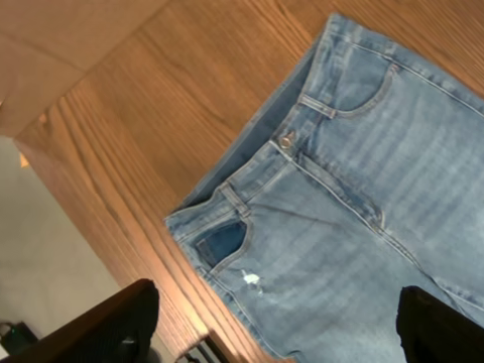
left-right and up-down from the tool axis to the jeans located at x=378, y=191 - Right: 0.130 metres, down: 0.130 metres
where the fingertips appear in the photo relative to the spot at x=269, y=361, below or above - Above
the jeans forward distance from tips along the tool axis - 0.315 metres
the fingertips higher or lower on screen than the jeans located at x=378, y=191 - Lower
